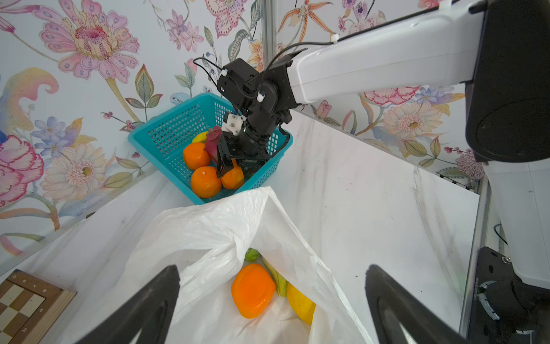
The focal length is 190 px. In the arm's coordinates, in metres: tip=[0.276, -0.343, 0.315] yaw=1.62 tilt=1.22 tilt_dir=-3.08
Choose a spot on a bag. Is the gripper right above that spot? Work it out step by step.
Bag: at (201, 238)
Going straight down, the gripper lands at: (276, 336)
Gap right in the image ≈ -0.061 m
Gap up in the image ≈ 0.045 m
Image right, in the arm's axes = (cos(yaw), sin(yaw)) = (cos(1.62), sin(1.62)) = (-0.049, 0.999)
Image up, in the arm's axes = (-sin(yaw), cos(yaw)) = (-0.999, -0.049)
Move = gap right × image right + gap up × image up = -0.061 × (-0.049, 0.999) + 0.045 × (-0.999, -0.049) = (-0.042, -0.063) m
New position = tip + move = (0.276, -0.343) + (-0.042, -0.063) = (0.234, -0.406) m
Distance to move = √((-0.042)² + (-0.063)²) = 0.076 m
Lined up (within 0.02 m)? 0.076 ≥ 0.02, so no
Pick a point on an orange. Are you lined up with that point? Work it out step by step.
Orange: at (253, 287)
Going straight down, the gripper lands at: (276, 336)
Gap right in the image ≈ -0.036 m
Gap up in the image ≈ 0.056 m
Image right, in the arm's axes = (cos(yaw), sin(yaw)) = (cos(1.62), sin(1.62)) = (-0.049, 0.999)
Image up, in the arm's axes = (-sin(yaw), cos(yaw)) = (-0.999, -0.049)
Move = gap right × image right + gap up × image up = -0.036 × (-0.049, 0.999) + 0.056 × (-0.999, -0.049) = (-0.054, -0.039) m
New position = tip + move = (0.276, -0.343) + (-0.054, -0.039) = (0.222, -0.382) m
Distance to move = √((-0.054)² + (-0.039)²) = 0.067 m
Lined up (within 0.02 m)? 0.067 ≥ 0.02, so no
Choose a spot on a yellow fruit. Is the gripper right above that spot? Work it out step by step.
Yellow fruit: at (302, 305)
Going straight down, the gripper lands at: (276, 336)
Gap right in the image ≈ 0.042 m
Gap up in the image ≈ 0.030 m
Image right, in the arm's axes = (cos(yaw), sin(yaw)) = (cos(1.62), sin(1.62)) = (-0.049, 0.999)
Image up, in the arm's axes = (-sin(yaw), cos(yaw)) = (-0.999, -0.049)
Move = gap right × image right + gap up × image up = 0.042 × (-0.049, 0.999) + 0.030 × (-0.999, -0.049) = (-0.032, 0.040) m
New position = tip + move = (0.276, -0.343) + (-0.032, 0.040) = (0.244, -0.303) m
Distance to move = √((-0.032)² + 0.040²) = 0.051 m
Lined up (within 0.02 m)? 0.051 ≥ 0.02, so no
